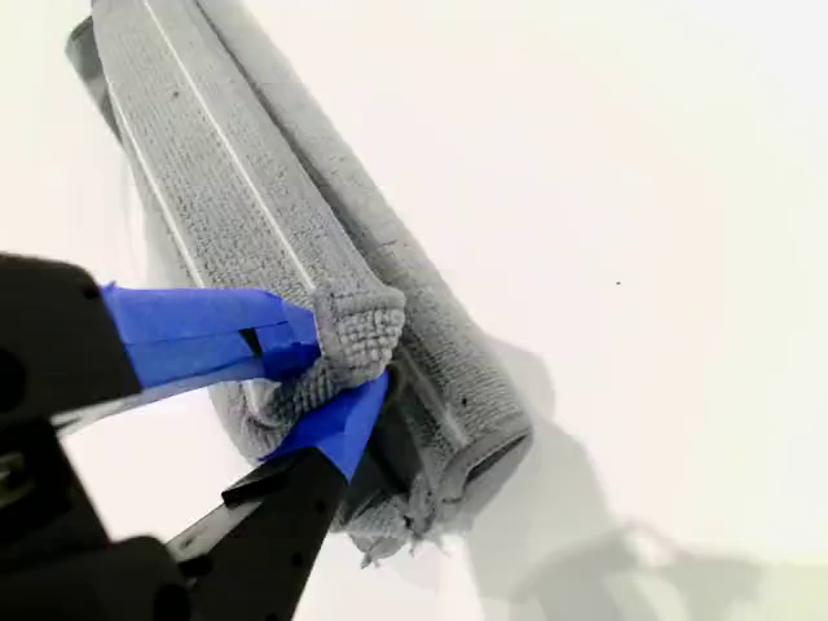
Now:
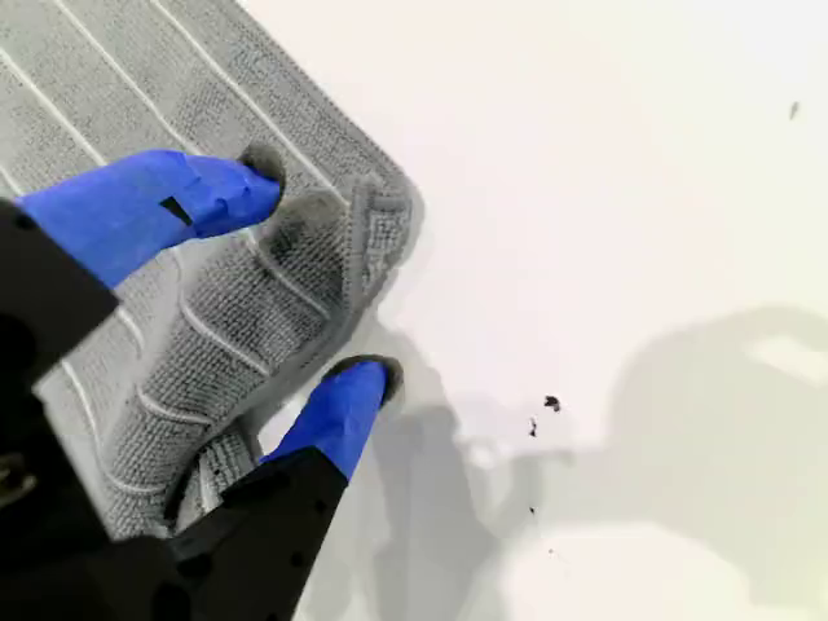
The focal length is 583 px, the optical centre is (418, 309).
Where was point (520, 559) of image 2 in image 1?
out of view
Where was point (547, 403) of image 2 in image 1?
out of view
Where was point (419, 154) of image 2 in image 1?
out of view
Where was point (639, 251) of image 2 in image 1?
out of view
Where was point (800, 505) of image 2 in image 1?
out of view
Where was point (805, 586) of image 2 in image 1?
out of view
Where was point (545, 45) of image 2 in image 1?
out of view
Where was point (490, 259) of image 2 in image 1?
out of view
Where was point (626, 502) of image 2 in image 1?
out of view
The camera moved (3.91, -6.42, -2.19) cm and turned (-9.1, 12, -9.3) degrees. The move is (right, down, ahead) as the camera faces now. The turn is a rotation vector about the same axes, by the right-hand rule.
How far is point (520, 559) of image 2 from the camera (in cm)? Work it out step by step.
Match in image 1: out of view, so can't triangulate
Depth: about 14.5 cm
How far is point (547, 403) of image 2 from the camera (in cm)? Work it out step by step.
Match in image 1: out of view, so can't triangulate
Depth: about 13.4 cm
